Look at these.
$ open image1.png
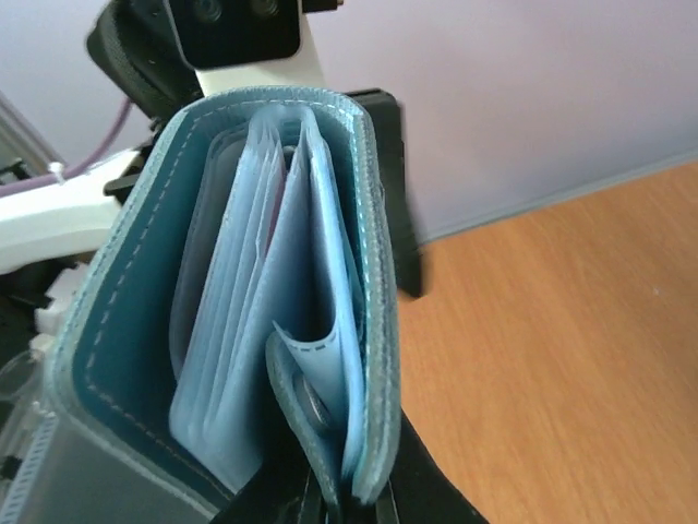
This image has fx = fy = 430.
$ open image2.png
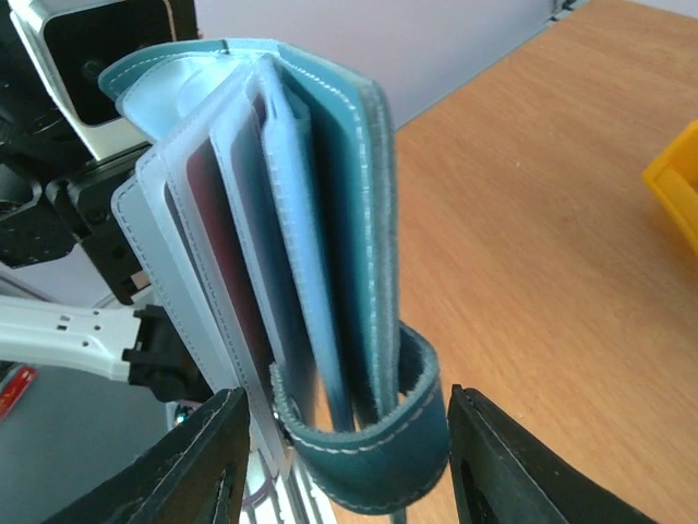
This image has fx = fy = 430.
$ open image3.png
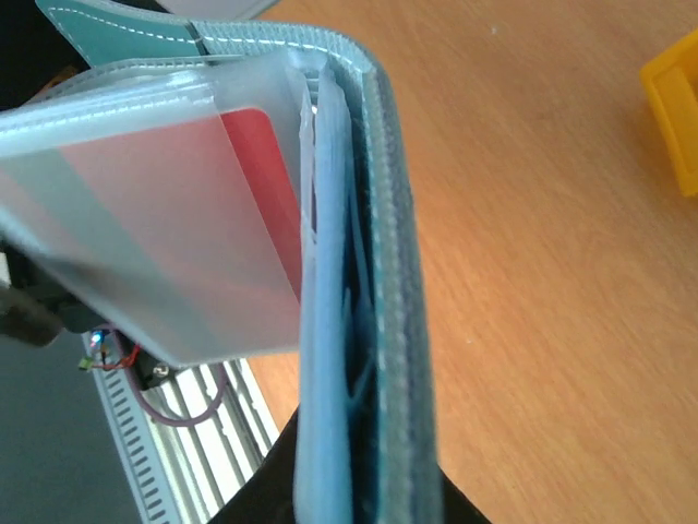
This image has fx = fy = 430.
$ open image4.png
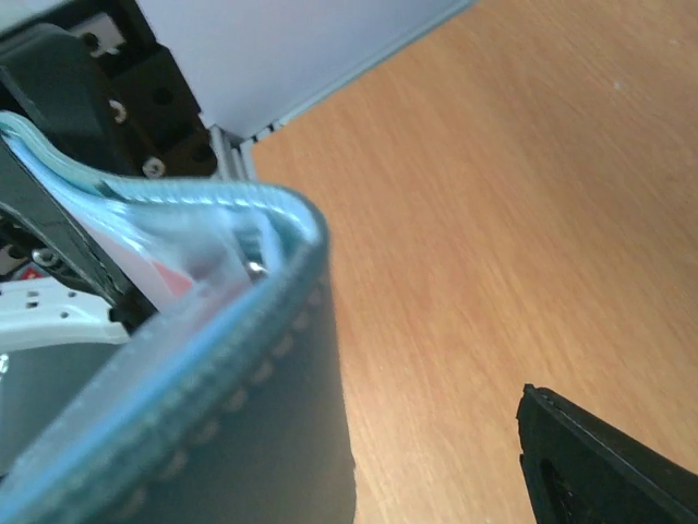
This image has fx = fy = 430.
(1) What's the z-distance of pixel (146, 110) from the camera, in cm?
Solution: approx. 15 cm
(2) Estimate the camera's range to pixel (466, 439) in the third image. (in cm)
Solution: approx. 37 cm
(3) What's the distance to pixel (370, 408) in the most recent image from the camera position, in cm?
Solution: approx. 40 cm
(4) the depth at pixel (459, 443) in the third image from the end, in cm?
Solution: approx. 9 cm
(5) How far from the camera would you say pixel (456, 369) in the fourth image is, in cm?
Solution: approx. 38 cm
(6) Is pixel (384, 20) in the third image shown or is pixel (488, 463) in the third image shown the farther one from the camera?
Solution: pixel (384, 20) in the third image shown
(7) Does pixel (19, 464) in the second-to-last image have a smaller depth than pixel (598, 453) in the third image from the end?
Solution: no
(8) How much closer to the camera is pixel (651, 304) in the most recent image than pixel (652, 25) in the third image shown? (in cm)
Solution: 6 cm
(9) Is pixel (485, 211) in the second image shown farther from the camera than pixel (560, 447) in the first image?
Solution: yes
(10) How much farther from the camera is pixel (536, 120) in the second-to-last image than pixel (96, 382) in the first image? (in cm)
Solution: 34 cm
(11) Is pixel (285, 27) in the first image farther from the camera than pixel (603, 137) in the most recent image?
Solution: no
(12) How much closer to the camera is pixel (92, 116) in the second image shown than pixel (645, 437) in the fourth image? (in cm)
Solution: 15 cm
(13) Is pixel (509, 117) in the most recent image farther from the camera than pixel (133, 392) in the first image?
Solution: yes
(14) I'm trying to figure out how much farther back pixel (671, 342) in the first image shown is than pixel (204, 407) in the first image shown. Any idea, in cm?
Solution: approx. 40 cm
